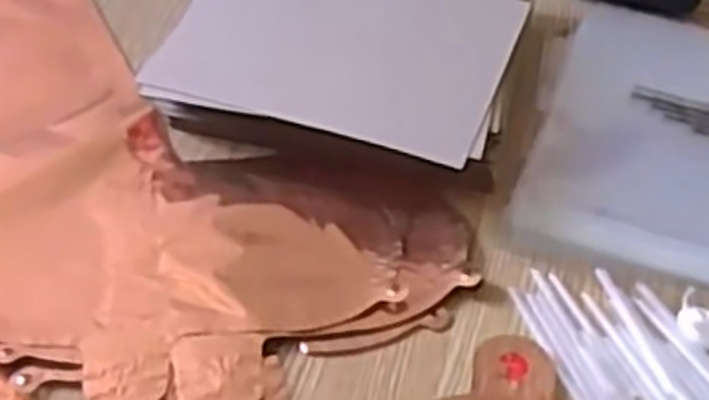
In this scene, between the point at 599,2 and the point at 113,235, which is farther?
the point at 599,2

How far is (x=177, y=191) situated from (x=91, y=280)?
0.255ft

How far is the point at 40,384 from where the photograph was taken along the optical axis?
0.497 m

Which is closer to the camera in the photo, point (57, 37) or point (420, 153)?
point (420, 153)

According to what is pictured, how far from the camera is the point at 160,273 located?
1.782ft

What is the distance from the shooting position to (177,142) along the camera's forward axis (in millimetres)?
617

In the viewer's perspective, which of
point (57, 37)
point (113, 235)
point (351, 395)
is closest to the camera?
point (351, 395)

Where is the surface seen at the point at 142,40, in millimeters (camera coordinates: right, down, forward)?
(-141, -106, 698)

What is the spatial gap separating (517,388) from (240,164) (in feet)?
0.674

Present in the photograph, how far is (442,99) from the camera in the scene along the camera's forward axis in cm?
61.4

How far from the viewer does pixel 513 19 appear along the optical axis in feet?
2.153

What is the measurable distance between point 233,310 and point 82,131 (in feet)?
0.550

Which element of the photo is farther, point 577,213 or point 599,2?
point 599,2

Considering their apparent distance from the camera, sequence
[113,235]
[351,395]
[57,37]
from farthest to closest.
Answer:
[57,37], [113,235], [351,395]

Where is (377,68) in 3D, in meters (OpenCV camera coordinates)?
(0.014, -0.079, 0.630)

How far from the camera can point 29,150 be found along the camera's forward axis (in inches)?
23.99

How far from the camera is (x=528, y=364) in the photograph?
0.518 metres

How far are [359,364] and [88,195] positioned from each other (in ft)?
0.605

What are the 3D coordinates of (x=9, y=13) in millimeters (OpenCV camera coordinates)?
(-228, -123, 692)

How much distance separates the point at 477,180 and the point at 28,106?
0.271 m

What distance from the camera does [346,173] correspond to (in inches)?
23.76

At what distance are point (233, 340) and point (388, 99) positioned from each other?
7.01 inches

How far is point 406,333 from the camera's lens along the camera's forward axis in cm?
53.1
